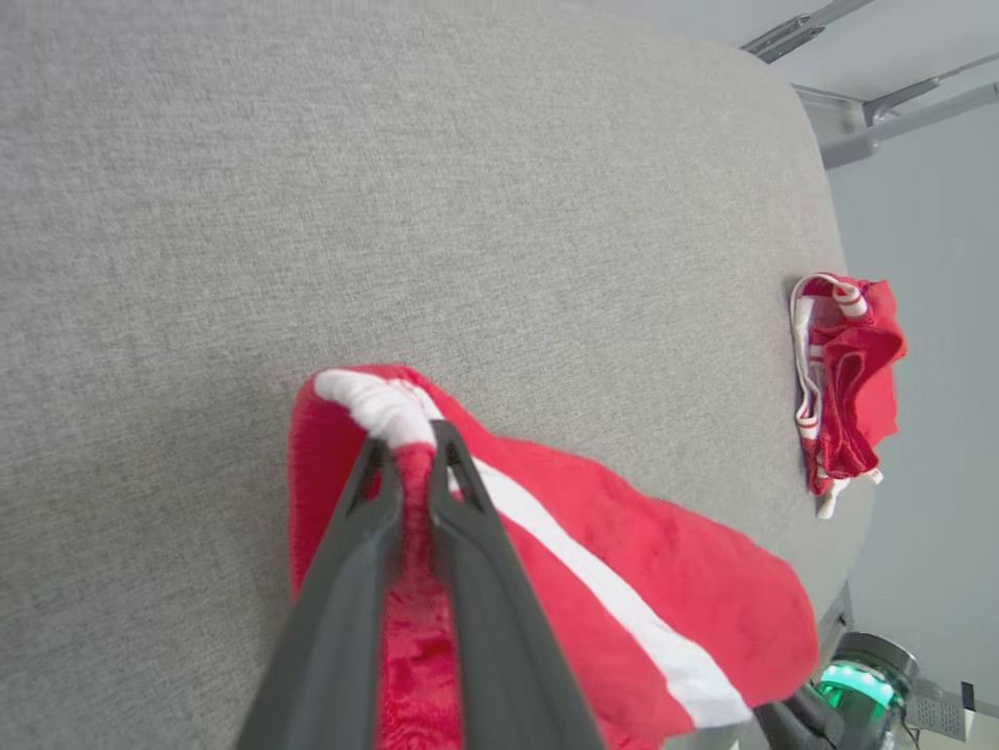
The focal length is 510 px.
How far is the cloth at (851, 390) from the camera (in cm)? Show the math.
Physical size ≈ 13.7 cm
Edges: (845, 277), (856, 476)
Apparent size = sqrt((856 - 845)^2 + (476 - 277)^2) = 199 px
Depth = focal length * physical size / apparent size = 510 * 13.7 / 199 = 35.1 cm
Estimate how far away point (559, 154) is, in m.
0.249
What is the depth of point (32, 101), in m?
0.133
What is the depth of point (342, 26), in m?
0.192
